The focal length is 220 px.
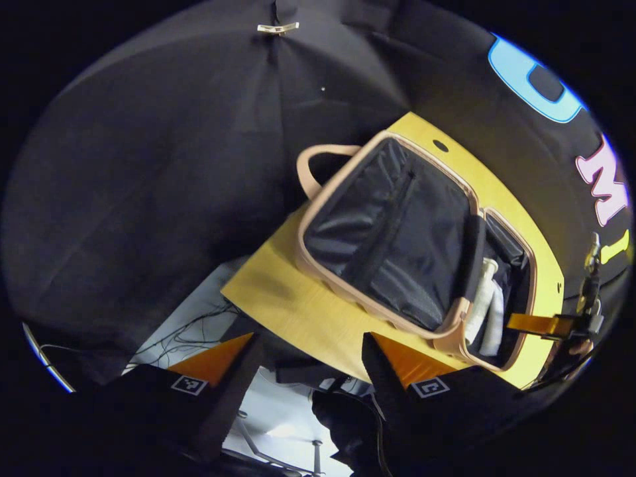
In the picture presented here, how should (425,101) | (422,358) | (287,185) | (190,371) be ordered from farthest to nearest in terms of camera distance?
(287,185) > (425,101) > (422,358) > (190,371)

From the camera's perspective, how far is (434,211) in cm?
30.0

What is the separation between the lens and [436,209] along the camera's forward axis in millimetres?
302

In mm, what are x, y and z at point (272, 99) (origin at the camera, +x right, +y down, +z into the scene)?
(-113, -401, 421)

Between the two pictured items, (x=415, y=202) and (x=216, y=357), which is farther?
(x=415, y=202)

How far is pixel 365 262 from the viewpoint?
0.806ft

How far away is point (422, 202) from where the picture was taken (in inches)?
11.79

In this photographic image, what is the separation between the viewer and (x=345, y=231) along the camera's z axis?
25.0cm

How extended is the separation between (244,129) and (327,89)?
28.4 cm

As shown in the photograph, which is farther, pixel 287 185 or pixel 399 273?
pixel 287 185

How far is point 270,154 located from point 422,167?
0.41 meters

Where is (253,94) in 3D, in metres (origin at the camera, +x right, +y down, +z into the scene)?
(-0.150, -0.388, 0.374)

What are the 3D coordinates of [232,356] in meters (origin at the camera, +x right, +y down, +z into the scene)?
(-0.050, 0.077, 0.098)

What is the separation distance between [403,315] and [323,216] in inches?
6.53

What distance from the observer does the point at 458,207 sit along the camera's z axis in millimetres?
314

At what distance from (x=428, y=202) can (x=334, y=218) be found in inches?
6.79

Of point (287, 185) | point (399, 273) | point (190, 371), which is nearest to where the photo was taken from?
point (190, 371)

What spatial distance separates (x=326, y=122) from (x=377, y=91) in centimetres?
21.0

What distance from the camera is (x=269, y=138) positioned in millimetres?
510

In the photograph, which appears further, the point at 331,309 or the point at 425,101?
the point at 425,101

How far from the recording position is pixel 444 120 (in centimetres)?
48.1

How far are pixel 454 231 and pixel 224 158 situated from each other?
532 millimetres

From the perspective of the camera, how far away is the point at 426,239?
0.915 feet
